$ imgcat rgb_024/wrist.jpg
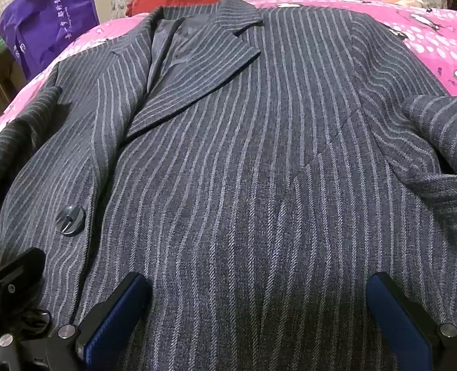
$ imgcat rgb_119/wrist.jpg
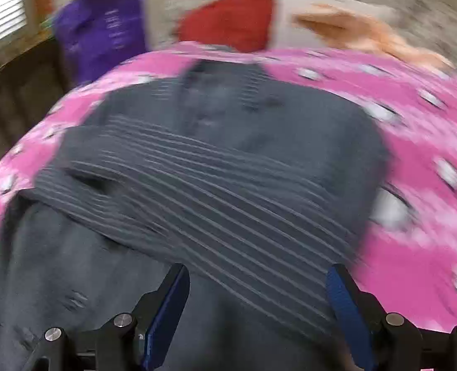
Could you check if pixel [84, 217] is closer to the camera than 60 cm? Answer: yes
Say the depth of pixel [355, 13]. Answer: around 49.9 cm
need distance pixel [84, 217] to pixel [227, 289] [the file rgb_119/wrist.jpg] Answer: around 17.4 cm
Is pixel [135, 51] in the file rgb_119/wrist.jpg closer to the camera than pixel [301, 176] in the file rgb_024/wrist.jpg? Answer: no
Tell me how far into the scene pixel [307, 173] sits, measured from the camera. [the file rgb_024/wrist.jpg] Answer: around 12.6 cm
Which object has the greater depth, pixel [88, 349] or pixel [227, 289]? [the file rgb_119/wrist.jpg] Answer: pixel [227, 289]
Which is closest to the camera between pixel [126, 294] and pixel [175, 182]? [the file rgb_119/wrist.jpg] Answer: pixel [126, 294]
